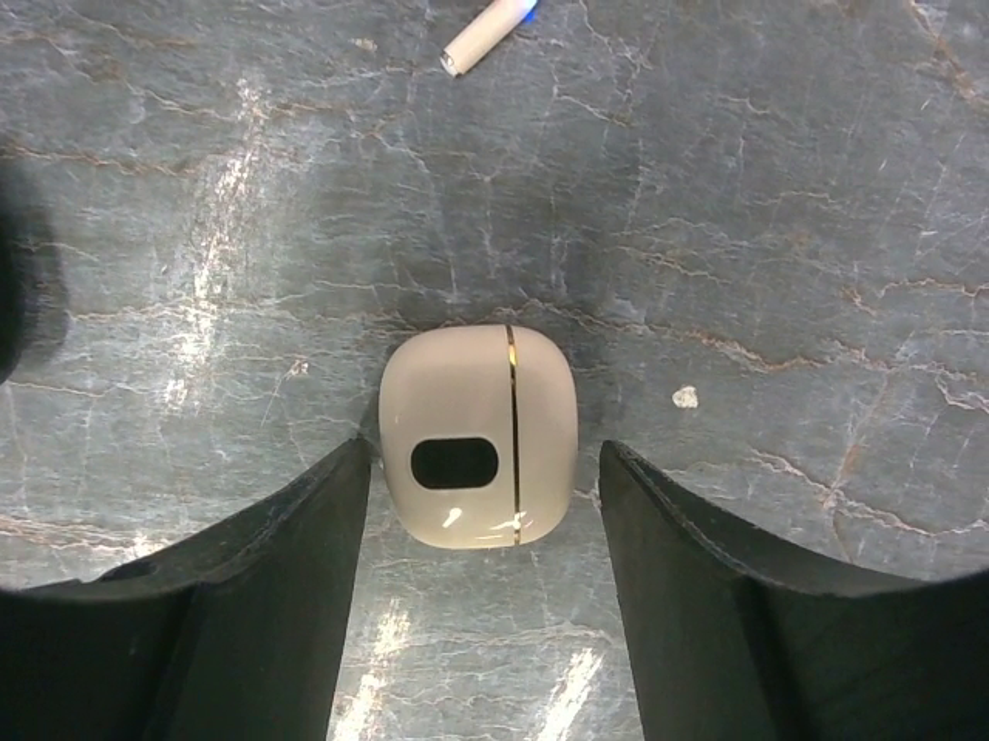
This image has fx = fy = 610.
The distance between the camera and the beige charging case comes out to 129 millimetres.
The beige charging case is roughly 43 millimetres across.
